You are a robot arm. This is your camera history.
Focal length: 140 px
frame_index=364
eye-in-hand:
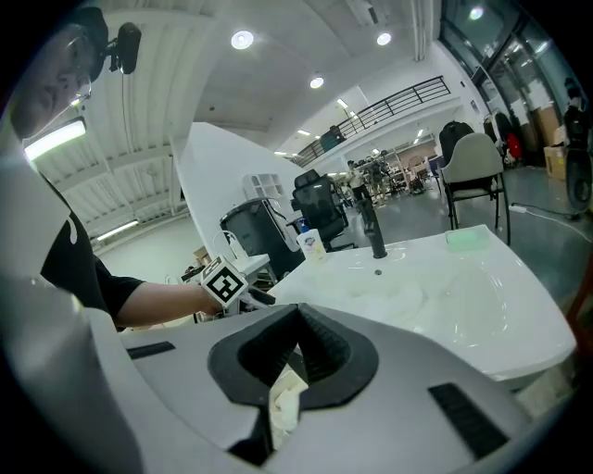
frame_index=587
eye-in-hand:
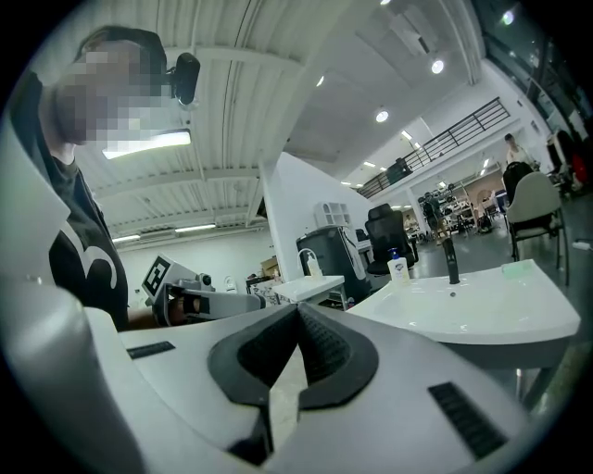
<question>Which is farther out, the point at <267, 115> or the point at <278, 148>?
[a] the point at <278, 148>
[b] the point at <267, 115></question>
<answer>[a]</answer>
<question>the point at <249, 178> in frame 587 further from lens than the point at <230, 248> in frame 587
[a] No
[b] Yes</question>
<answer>[a]</answer>
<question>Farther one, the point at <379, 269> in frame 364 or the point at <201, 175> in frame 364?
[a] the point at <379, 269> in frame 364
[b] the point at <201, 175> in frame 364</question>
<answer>[b]</answer>
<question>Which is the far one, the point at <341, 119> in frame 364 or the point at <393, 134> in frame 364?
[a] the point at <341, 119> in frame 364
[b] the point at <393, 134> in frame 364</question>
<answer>[a]</answer>
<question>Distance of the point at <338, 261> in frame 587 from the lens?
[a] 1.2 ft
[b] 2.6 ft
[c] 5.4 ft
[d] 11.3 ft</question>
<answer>[c]</answer>
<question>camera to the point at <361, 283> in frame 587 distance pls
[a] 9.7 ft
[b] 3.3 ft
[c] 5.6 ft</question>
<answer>[c]</answer>
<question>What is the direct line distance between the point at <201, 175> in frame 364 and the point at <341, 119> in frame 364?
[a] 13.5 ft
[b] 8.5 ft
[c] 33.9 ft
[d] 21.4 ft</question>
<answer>[d]</answer>
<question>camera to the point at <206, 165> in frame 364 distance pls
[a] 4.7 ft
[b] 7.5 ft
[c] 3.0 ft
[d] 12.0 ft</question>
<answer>[b]</answer>
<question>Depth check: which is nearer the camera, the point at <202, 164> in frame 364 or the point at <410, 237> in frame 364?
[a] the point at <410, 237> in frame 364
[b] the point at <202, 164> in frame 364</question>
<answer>[a]</answer>
